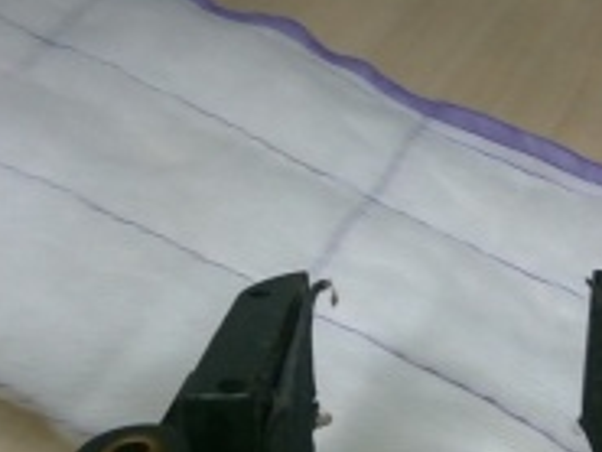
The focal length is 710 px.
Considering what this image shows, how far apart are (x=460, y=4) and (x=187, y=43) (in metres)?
0.10

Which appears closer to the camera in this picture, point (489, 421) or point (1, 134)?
point (489, 421)

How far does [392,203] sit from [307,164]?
2.5cm

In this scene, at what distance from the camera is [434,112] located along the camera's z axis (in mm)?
210

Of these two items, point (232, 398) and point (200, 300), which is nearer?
point (232, 398)

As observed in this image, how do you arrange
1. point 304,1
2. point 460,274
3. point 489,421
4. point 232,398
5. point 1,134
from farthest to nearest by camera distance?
point 304,1 > point 1,134 > point 460,274 > point 489,421 > point 232,398

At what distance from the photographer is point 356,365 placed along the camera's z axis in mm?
156

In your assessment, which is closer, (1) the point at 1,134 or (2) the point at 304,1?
(1) the point at 1,134

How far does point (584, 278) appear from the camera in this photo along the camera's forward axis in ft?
0.57

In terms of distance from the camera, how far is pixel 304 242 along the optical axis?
0.18 meters

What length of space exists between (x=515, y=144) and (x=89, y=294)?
12.3 cm

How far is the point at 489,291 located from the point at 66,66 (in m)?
0.13

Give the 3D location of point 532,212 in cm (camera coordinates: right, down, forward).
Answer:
(6.3, -0.4, 18.7)

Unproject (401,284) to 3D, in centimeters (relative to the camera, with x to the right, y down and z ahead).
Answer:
(2.5, 1.4, 17.0)

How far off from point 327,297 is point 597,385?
0.268 ft

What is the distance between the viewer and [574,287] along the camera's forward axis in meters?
0.17

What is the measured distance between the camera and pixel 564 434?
0.482ft

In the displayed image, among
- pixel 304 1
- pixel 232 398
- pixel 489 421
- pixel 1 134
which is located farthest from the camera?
pixel 304 1

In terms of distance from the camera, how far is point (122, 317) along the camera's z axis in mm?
161

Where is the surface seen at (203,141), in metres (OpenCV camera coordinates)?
(-0.025, -0.022, 0.196)

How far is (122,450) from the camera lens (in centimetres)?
6.9

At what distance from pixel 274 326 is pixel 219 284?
3.25 inches

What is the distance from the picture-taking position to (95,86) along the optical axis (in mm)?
207
